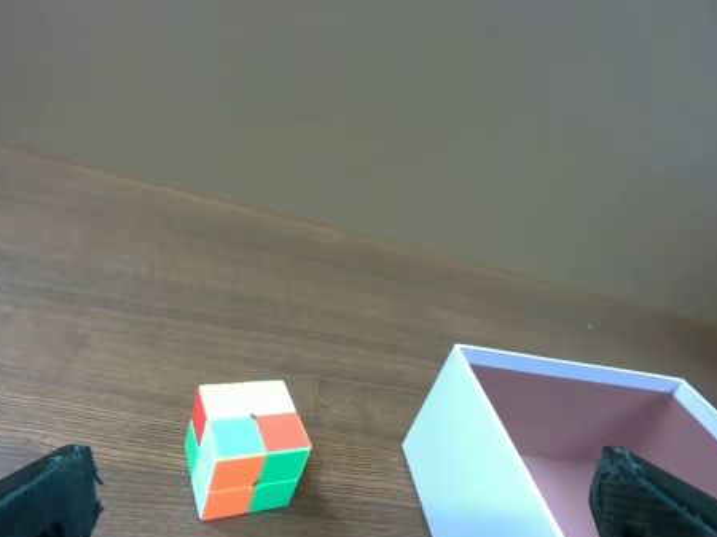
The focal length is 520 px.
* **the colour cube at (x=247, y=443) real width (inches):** 2.6
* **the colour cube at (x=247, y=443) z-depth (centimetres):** 25.2
